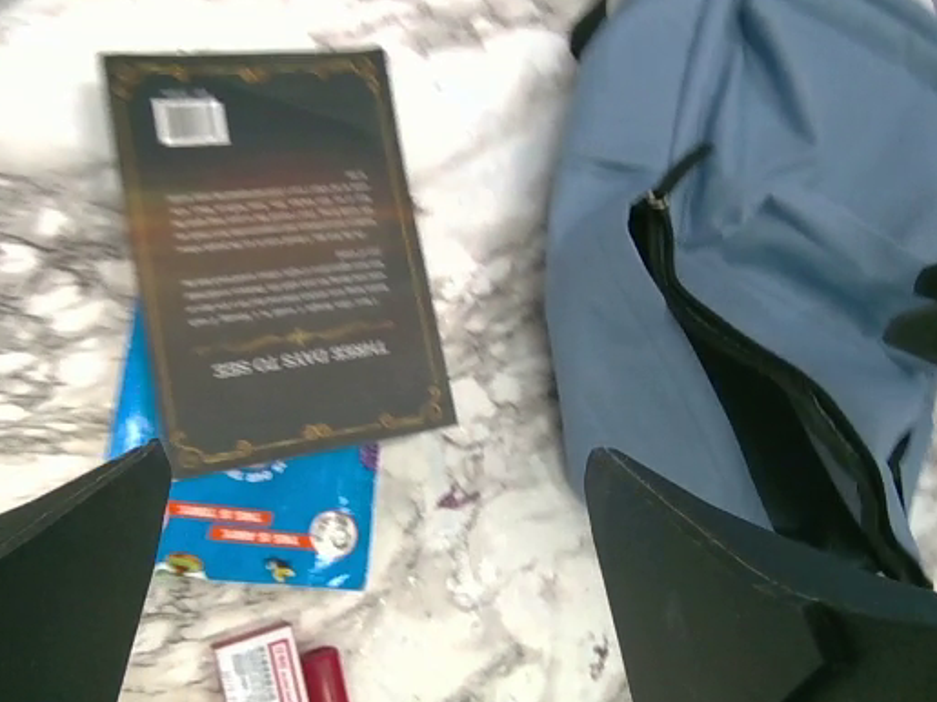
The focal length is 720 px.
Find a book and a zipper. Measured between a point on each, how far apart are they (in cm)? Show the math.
Book: at (295, 346), depth ≈ 35.2 cm
Zipper: at (650, 220), depth ≈ 38.9 cm
Difference in the image plane ≈ 20.1 cm
Depth difference = 38.9 - 35.2 = 3.7 cm
Distance = sqrt(difference in the image plane^2 + depth difference^2) = sqrt(20.1^2 + 3.7^2) = 20.4 cm
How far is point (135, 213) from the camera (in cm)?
33.5
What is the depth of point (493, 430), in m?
0.42
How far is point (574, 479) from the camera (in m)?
0.41
